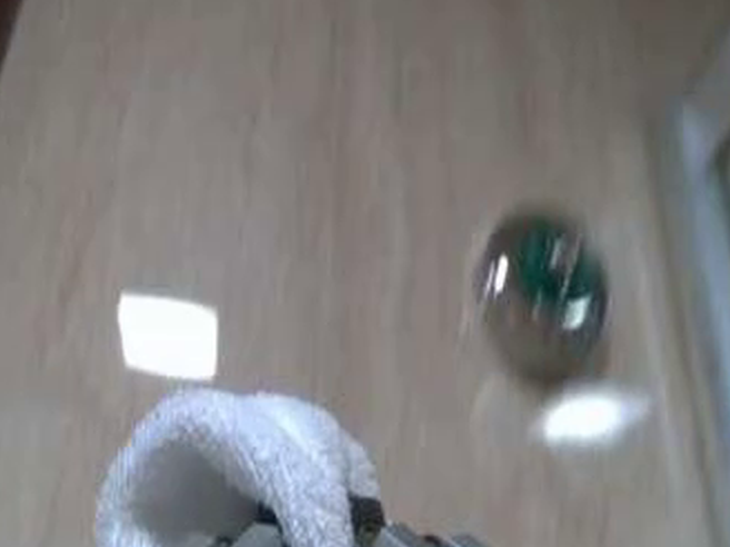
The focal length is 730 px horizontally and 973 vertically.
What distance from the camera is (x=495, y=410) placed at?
0.49m

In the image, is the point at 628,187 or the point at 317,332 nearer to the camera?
the point at 317,332

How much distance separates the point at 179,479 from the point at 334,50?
44.3 centimetres

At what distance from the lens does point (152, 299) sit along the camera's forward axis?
18.21 inches

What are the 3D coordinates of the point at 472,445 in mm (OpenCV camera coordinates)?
(67, 83, 473)

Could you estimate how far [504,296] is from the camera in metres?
0.51

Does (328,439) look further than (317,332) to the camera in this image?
No

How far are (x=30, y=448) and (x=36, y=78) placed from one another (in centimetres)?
22.2

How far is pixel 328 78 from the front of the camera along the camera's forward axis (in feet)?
1.88

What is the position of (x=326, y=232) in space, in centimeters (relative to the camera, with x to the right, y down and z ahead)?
(-2.9, -2.2, 51.4)

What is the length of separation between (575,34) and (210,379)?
0.40 m

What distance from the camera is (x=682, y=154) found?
57.7 centimetres

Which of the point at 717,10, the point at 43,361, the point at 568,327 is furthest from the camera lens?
the point at 717,10

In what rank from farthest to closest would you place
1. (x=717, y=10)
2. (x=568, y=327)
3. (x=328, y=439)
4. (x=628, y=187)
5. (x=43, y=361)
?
1. (x=717, y=10)
2. (x=628, y=187)
3. (x=568, y=327)
4. (x=43, y=361)
5. (x=328, y=439)

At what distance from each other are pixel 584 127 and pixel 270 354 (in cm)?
30.6

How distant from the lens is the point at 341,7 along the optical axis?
0.61 meters

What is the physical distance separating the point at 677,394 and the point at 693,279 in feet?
0.22

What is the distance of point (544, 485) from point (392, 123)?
0.23 meters

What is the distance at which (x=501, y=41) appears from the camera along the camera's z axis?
632 millimetres

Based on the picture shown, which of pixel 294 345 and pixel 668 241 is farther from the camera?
pixel 668 241

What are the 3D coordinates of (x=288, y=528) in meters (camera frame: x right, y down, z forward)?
(-0.019, 0.045, 0.170)

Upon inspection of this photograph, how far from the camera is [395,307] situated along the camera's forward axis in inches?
19.73

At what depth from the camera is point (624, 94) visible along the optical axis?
2.087ft
